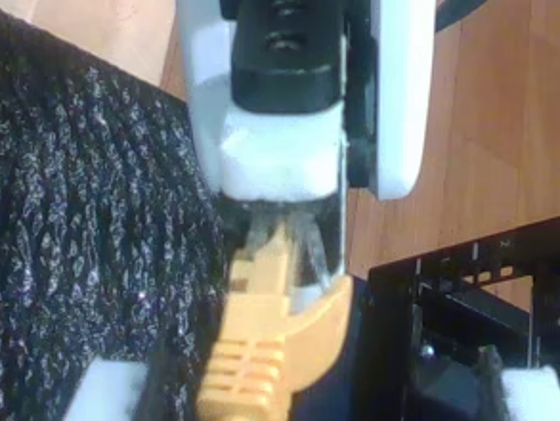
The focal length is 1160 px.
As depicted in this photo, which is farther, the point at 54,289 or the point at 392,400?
the point at 392,400

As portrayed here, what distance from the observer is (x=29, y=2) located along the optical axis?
642 mm

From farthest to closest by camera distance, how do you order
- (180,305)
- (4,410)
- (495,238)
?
1. (495,238)
2. (180,305)
3. (4,410)

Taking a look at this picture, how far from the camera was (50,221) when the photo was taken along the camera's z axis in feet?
1.78

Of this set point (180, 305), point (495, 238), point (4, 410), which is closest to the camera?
point (4, 410)

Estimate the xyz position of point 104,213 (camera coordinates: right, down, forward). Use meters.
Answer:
(-0.084, 0.001, 0.563)

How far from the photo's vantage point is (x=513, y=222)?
6.214 ft

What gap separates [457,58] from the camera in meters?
1.89

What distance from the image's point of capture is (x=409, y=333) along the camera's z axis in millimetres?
684

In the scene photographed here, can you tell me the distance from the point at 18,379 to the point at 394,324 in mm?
251

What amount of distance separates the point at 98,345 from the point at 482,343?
0.27m

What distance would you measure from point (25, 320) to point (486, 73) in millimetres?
1498

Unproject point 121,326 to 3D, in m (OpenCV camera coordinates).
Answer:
(-0.075, 0.054, 0.561)

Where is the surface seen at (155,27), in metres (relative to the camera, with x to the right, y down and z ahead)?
(-0.075, -0.109, 0.696)

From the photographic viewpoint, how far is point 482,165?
1873 mm

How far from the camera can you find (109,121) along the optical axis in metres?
0.57

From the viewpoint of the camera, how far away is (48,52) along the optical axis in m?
0.55

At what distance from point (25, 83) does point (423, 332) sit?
28.6cm

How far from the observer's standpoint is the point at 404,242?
5.629ft

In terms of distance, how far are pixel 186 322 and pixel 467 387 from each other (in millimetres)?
208

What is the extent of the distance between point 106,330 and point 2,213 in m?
0.07

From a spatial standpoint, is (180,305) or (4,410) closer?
(4,410)

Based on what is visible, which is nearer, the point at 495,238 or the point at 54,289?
the point at 54,289
